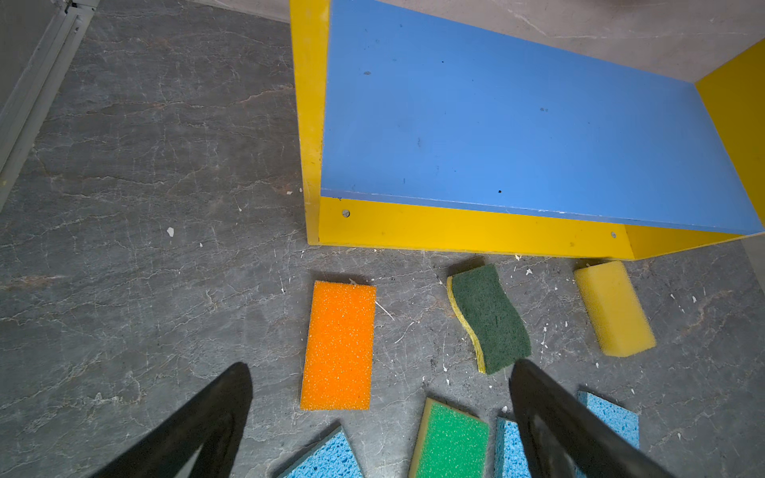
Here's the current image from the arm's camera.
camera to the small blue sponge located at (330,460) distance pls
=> 25.2 centimetres.
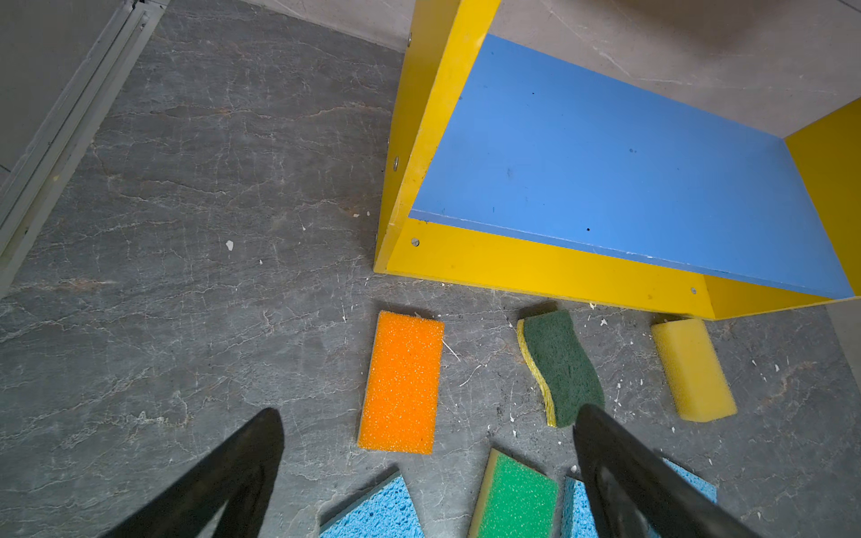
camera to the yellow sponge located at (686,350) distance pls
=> 38.6 centimetres.
